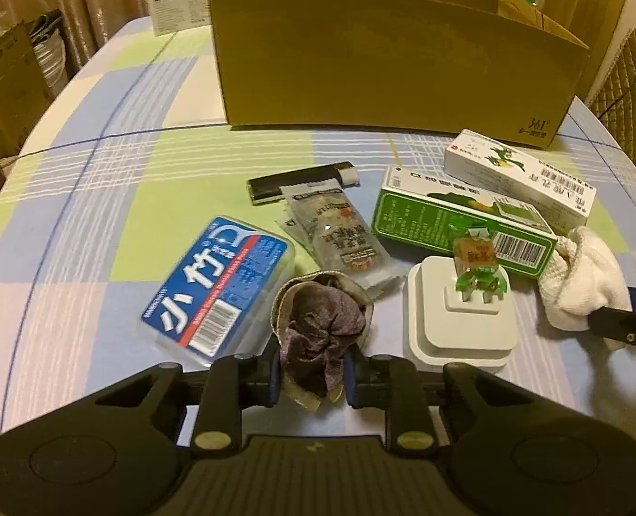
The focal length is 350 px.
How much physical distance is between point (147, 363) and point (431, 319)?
153 millimetres

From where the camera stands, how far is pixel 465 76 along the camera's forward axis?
239 millimetres

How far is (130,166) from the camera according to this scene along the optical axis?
0.859ft

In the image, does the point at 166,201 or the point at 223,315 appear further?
the point at 166,201

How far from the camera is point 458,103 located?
263 millimetres

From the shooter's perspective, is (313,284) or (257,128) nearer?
(313,284)

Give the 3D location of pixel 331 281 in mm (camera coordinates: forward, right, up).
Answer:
(150, 6, -10)

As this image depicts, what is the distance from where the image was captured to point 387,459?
56 mm

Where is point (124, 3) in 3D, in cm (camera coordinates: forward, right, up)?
(99.6, -82.3, 109.1)

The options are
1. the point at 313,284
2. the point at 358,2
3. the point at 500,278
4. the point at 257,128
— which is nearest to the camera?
the point at 313,284

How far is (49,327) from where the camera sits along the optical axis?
174 millimetres

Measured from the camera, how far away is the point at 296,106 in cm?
27.2

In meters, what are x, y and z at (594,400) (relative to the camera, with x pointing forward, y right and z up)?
(0.157, 0.181, -0.093)

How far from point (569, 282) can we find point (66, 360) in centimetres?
30.2

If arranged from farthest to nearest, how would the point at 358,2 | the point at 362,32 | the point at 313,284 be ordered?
the point at 362,32 > the point at 358,2 > the point at 313,284

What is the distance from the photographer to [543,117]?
0.265 metres

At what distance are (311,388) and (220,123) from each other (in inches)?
10.11

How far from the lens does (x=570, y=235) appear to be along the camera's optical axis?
0.622 feet

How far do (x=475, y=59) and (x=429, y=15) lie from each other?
5.6cm

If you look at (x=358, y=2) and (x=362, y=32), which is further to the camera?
(x=362, y=32)

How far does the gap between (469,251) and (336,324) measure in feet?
0.279

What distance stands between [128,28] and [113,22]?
0.952 meters

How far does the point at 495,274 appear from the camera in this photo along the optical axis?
0.549ft
